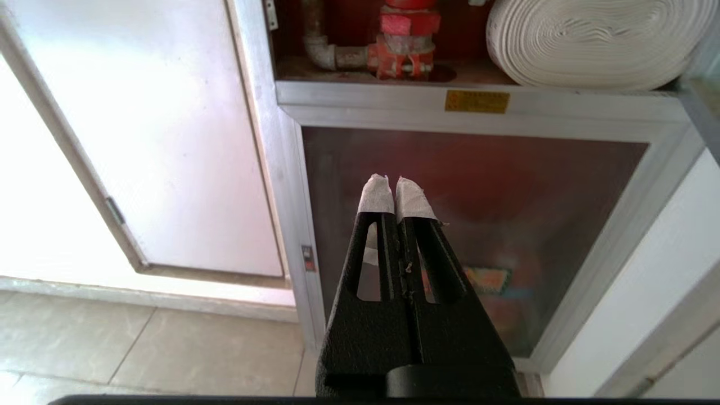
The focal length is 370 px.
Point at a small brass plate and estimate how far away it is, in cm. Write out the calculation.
Pixel: (477, 101)
Edge pixels: (445, 100), (508, 103)
Apparent span = √((508 - 445)² + (103 - 100)²) = 63 px
Physical span ≈ 9.5 cm
Distance from the camera = focal length × physical span / apparent span = 370 × 9.5 / 63 = 55.8 cm
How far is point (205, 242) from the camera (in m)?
1.19
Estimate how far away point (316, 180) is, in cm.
69.3
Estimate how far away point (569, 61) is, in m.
0.54
